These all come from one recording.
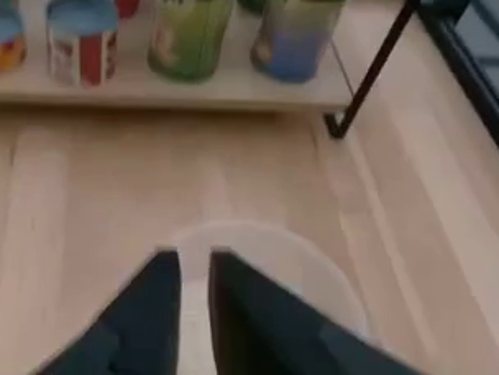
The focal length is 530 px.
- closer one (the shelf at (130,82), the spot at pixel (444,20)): The shelf at (130,82)
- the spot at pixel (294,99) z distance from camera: 50.9 centimeters
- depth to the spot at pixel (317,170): 51.9 centimeters
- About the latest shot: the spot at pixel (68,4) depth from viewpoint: 44.0 centimeters
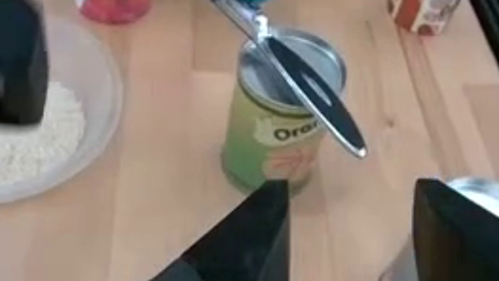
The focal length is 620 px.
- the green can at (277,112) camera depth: 35.8 centimeters
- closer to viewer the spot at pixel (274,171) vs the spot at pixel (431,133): The spot at pixel (274,171)
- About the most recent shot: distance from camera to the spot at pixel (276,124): 36.5 centimeters
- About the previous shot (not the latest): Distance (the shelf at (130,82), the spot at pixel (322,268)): 23.4 centimeters
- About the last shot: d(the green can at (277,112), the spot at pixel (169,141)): 11.7 centimeters
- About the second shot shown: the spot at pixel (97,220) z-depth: 40.1 centimeters
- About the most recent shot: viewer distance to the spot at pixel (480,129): 49.8 centimeters
